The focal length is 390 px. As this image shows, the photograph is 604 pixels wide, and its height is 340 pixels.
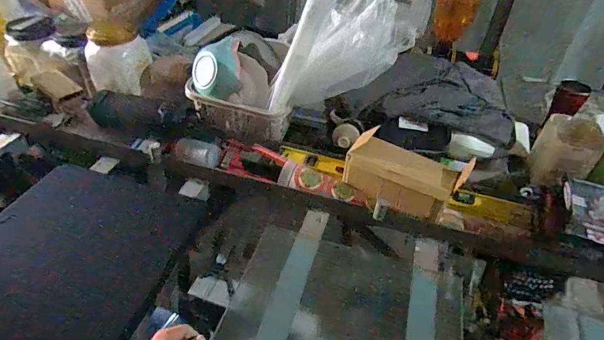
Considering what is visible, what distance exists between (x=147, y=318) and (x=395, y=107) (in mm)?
734

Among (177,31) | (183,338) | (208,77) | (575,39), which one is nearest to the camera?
(183,338)

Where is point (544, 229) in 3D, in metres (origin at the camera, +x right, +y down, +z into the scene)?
(0.493, 0.121, 0.783)

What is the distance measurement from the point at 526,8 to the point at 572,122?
120.1cm

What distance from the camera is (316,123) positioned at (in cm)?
95.8

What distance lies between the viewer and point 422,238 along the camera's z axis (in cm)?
80.1

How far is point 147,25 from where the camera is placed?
58.09 inches

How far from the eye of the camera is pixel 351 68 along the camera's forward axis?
2.906 feet

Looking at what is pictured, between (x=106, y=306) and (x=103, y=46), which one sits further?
(x=103, y=46)

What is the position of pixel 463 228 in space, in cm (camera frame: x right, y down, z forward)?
(33.4, 12.1, 79.7)

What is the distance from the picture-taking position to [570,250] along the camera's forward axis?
74.2cm

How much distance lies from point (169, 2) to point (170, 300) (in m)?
1.17

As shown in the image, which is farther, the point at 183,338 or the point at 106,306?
the point at 106,306

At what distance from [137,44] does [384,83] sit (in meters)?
0.66

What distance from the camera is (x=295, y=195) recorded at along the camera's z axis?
873mm

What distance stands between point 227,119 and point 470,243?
0.63 m

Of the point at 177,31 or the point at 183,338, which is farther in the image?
the point at 177,31

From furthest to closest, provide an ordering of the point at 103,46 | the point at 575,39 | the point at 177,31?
the point at 575,39 > the point at 177,31 > the point at 103,46

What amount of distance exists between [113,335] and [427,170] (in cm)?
70.7

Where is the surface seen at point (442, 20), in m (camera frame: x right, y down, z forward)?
(0.368, -0.391, 1.008)

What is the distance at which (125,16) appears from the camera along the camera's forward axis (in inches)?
56.24

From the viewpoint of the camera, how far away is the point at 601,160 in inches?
31.99

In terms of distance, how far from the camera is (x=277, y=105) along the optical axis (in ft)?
3.01
